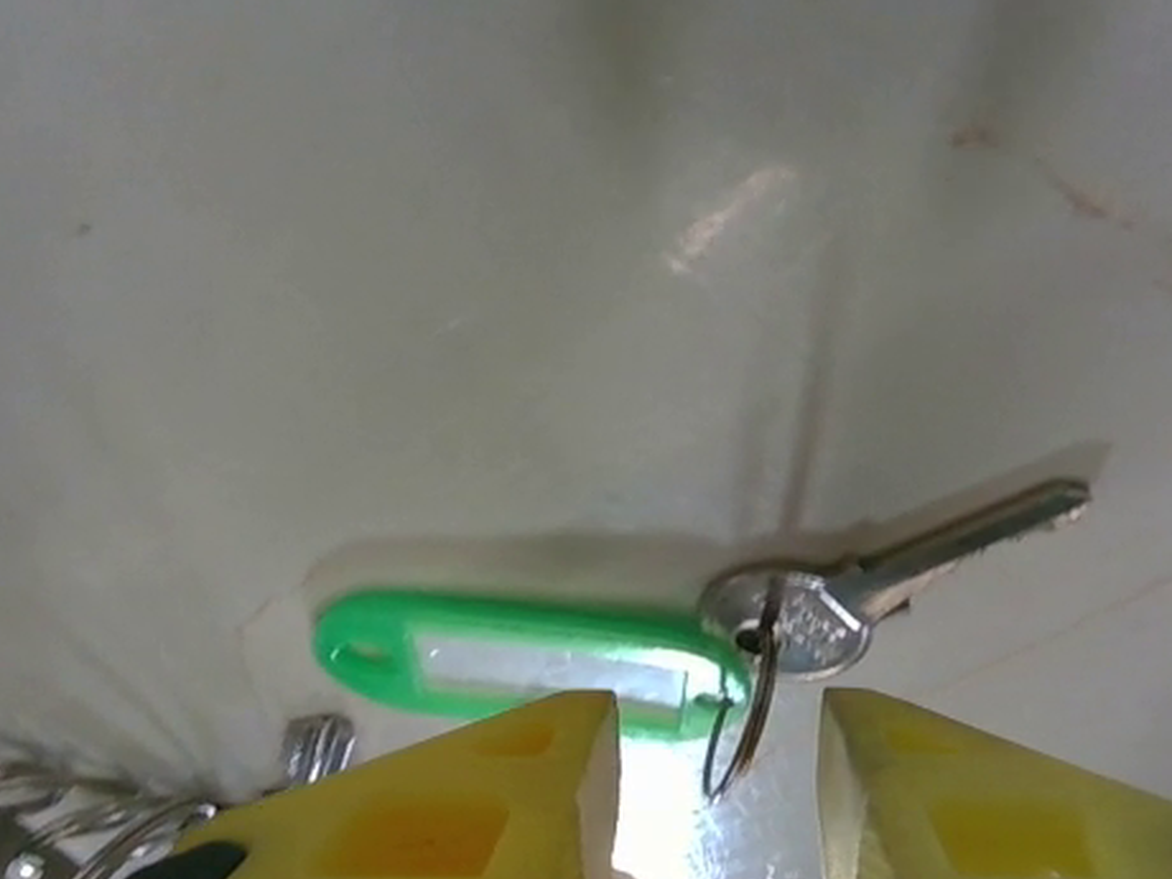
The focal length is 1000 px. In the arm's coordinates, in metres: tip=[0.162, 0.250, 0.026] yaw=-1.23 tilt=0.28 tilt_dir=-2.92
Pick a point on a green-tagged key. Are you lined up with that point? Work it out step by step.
Green-tagged key: pixel (536, 650)
Spot straight below the gripper: (727, 608)
Error right in the image ~ -0.020 m
Error up in the image ~ -0.010 m
Image right, in the arm's axes = (cos(yaw), sin(yaw)) = (cos(-1.23), sin(-1.23)) = (0.334, -0.942)
Image up, in the arm's axes = (-sin(yaw), cos(yaw)) = (0.942, 0.334)
Move = error right * image right + error up * image up = -0.020 * (0.334, -0.942) + (-0.010) * (0.942, 0.334) = (-0.016, 0.015) m
Target = tip + move = (0.162, 0.250) + (-0.016, 0.015) = (0.146, 0.265) m
Length of the move = sqrt((-0.016)**2 + 0.015**2) = 0.022 m
Lined up (within 0.02 m)? 0.022 >= 0.02, so no
